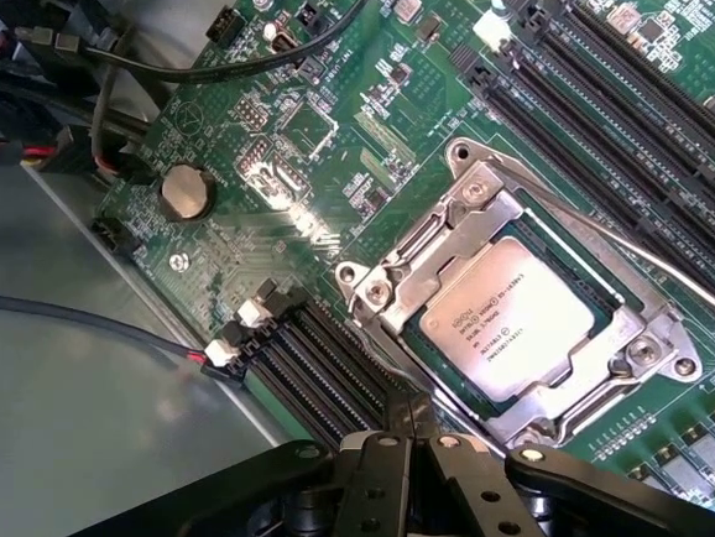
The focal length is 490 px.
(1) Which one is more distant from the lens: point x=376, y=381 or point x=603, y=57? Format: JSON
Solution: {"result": "point x=376, y=381"}
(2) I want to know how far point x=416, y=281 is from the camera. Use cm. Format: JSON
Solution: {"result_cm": 15.8}
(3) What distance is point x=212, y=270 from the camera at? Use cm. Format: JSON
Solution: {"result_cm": 18.9}
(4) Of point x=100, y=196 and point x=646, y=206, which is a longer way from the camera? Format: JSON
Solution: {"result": "point x=100, y=196"}
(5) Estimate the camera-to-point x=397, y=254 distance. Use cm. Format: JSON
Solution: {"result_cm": 16.2}
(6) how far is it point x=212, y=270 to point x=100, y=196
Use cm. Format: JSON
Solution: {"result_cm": 6.4}
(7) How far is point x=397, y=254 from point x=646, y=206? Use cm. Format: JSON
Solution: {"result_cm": 7.5}
